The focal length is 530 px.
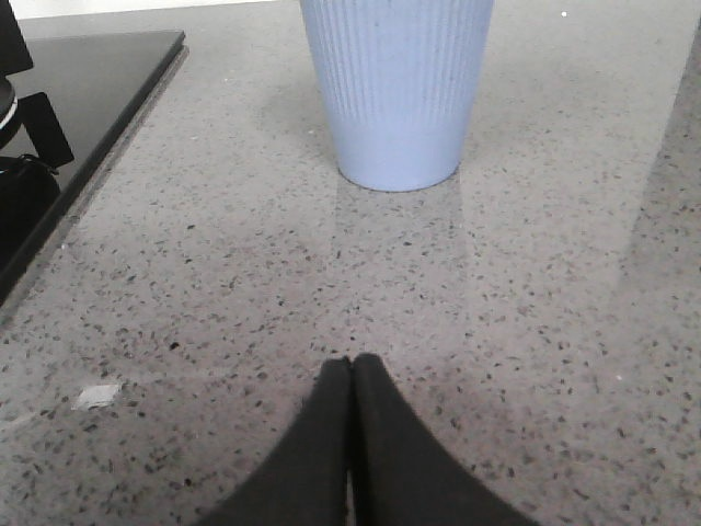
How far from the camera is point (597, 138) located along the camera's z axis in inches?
10.17

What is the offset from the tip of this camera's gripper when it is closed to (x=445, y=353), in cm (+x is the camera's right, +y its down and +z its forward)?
(2.6, -0.1, 4.2)

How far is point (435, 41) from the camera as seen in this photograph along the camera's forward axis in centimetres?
18.7

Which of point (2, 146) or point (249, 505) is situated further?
point (2, 146)

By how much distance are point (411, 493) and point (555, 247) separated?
0.486 feet

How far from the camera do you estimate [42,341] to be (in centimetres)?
17.4

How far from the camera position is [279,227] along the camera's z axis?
217 mm

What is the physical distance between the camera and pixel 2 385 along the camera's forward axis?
0.16m

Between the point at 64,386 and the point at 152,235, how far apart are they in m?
0.07

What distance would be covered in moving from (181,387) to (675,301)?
153 mm

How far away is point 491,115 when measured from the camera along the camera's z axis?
0.28 m

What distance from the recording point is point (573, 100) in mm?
294

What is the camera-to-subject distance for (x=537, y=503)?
0.12 meters

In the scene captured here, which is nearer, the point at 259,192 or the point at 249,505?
the point at 249,505

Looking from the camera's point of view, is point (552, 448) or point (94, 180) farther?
point (94, 180)

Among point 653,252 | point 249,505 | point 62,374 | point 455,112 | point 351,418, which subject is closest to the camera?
point 249,505

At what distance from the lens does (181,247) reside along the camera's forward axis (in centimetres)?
21.0

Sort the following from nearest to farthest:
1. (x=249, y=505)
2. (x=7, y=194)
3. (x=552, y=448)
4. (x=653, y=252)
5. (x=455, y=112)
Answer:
1. (x=249, y=505)
2. (x=552, y=448)
3. (x=653, y=252)
4. (x=455, y=112)
5. (x=7, y=194)

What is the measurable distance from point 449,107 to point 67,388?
16.3 cm

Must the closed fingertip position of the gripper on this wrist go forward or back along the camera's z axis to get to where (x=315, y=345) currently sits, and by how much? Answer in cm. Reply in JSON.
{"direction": "forward", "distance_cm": 4.8}

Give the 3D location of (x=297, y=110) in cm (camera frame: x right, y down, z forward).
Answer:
(-3.3, -8.1, 30.8)

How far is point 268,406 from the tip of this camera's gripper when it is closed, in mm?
41

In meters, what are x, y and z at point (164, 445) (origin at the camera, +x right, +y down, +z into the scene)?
(-0.050, 0.051, 0.141)

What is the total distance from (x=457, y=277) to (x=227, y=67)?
10.25 inches

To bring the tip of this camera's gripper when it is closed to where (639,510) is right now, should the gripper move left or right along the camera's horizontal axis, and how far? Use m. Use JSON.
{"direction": "right", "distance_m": 0.063}

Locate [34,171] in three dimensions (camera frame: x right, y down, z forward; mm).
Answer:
(-149, -37, 251)
